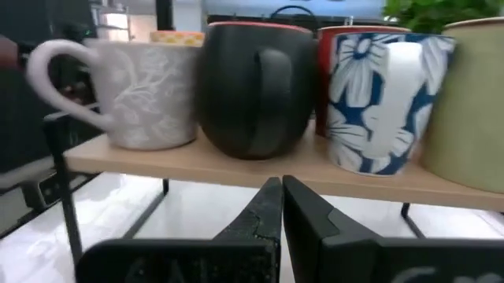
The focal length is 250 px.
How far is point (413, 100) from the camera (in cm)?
16.7
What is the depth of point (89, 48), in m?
0.186
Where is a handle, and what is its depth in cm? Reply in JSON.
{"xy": [272, 59], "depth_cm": 15.1}
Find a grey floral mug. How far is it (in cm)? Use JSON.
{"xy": [140, 71], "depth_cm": 18.9}
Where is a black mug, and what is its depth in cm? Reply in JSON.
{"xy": [246, 95], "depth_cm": 17.3}
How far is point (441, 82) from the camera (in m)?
0.177
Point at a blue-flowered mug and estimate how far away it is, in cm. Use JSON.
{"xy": [389, 66], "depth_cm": 14.5}
